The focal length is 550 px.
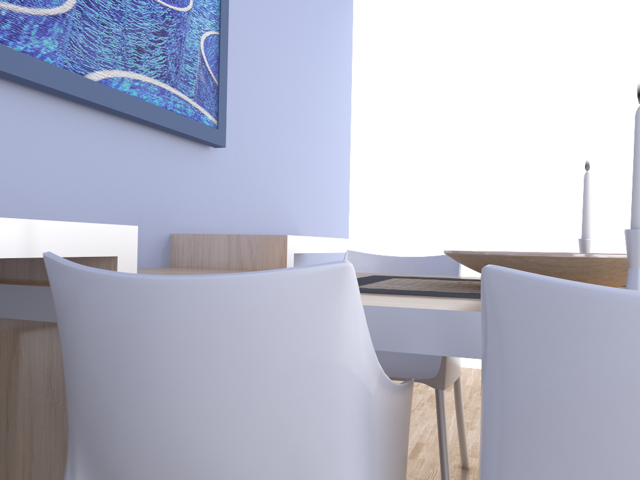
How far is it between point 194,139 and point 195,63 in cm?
27

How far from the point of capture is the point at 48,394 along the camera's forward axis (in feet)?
3.72

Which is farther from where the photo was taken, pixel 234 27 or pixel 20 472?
pixel 234 27

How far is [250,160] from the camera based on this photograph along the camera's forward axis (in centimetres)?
258

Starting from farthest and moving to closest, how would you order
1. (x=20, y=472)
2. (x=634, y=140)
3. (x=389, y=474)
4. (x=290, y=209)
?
(x=290, y=209) → (x=20, y=472) → (x=634, y=140) → (x=389, y=474)

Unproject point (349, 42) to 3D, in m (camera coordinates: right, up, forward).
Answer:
(0.21, 1.42, 4.00)

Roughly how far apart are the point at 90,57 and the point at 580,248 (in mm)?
1458

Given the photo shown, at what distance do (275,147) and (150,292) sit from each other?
7.49 feet

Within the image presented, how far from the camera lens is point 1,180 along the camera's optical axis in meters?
1.36

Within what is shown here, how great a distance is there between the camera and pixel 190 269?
1.89m

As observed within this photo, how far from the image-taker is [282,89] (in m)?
2.91

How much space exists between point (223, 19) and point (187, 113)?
48 centimetres

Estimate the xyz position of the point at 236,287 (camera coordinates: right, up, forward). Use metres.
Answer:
(-0.09, -0.05, 0.60)

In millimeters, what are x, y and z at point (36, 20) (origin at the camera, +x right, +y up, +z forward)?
(-697, 540, 1363)

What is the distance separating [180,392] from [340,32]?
3.57m

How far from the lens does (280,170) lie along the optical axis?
9.55ft

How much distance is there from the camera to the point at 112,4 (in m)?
1.61

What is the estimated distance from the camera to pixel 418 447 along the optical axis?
2.24 metres

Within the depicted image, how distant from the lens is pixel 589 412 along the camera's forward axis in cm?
50

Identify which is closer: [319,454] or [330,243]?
[319,454]

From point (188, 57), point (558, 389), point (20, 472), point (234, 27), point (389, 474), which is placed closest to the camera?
point (558, 389)

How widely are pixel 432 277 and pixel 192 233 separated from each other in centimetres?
96
